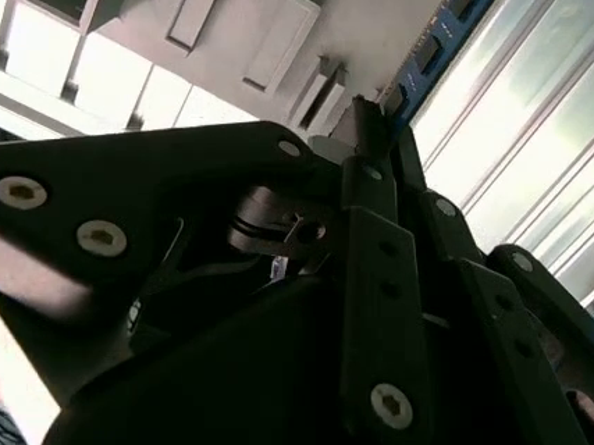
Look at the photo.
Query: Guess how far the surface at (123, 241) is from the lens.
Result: About 78 mm.
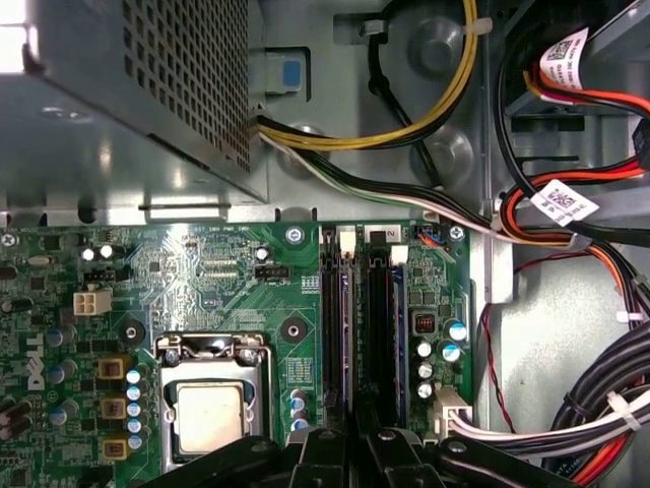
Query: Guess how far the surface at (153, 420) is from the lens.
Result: About 183 mm.
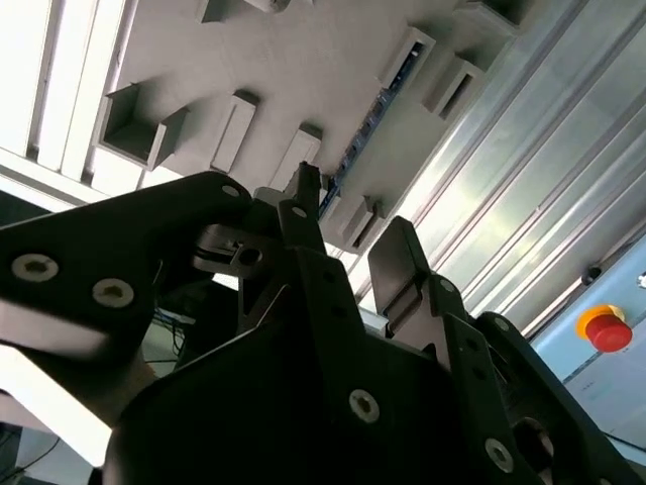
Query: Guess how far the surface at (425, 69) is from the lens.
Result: About 251 mm.
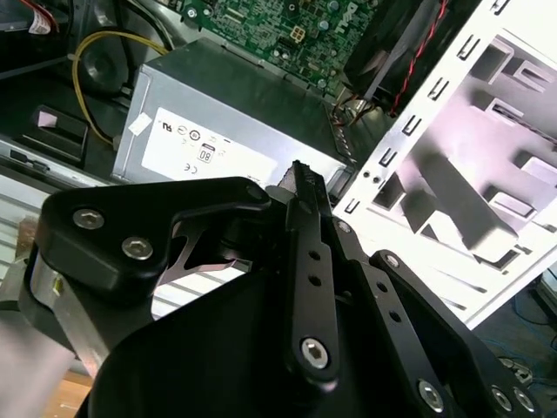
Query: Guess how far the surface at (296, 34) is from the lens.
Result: About 299 mm.
